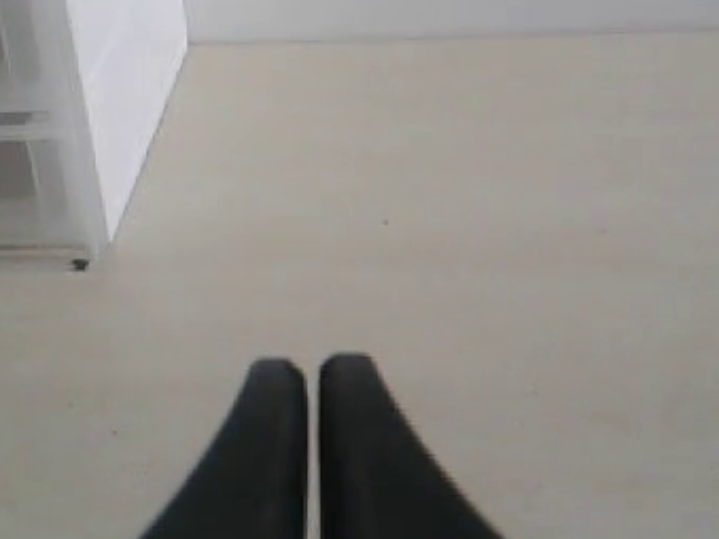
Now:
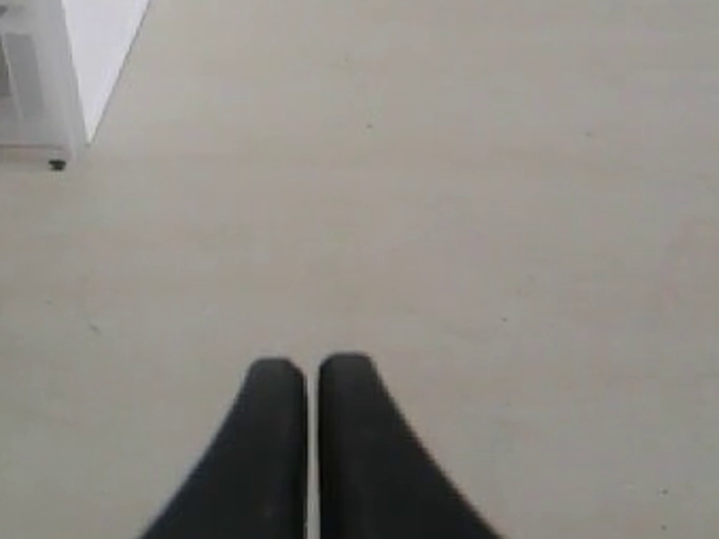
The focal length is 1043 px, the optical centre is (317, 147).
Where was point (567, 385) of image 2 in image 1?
[586, 491]
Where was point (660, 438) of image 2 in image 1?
out of view
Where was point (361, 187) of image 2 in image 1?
[378, 286]
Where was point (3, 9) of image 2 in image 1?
[29, 115]
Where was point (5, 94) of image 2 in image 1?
[29, 196]
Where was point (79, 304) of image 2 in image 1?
[100, 408]
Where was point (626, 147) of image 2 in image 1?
[640, 243]
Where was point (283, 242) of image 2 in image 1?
[301, 343]
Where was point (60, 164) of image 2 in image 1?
[82, 264]
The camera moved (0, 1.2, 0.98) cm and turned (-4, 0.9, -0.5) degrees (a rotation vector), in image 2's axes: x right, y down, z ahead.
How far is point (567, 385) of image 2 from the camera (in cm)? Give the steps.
Match in image 1: (586, 491)
Lens distortion: small
Corrected for the turn = (586, 491) rotated by (4, -0.9, 0.5) degrees = (561, 413)
Disparity in y = 413 - 385 = 28 px
Pixels from centre = 413 - 147 = 266 px
Depth = (focal length × move down - pixels from centre × move ahead) / disparity = (1043 × 1.2 - 266 × 0.98) / 28 = (1251.6 - 260.68) / 28 = 990.92 / 28 = 35.4 cm
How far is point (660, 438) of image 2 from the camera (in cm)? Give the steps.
Match in image 1: out of view, so can't triangulate
Estimated depth ≈ 33.5 cm
